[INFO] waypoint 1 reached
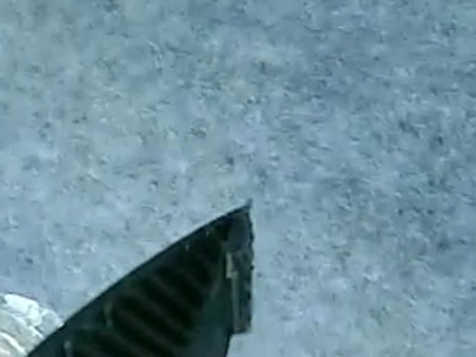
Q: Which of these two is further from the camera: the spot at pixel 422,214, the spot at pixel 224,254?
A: The spot at pixel 422,214 is further.
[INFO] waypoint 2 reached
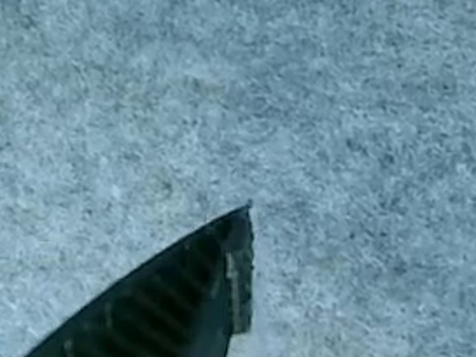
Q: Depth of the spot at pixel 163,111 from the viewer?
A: Looks like 0.22 metres.
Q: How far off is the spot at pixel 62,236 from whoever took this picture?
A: 0.24 metres or so.
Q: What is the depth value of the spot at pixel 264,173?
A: The depth is 0.21 metres.
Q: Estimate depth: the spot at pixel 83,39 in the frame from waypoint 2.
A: It's roughly 0.22 metres from the lens.
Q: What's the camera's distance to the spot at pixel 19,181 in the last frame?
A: About 0.24 metres.
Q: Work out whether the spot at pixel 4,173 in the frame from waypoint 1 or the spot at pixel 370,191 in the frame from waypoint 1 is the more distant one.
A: Probably the spot at pixel 4,173 in the frame from waypoint 1.
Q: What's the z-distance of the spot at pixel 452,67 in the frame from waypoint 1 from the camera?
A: It's roughly 0.22 metres from the lens.
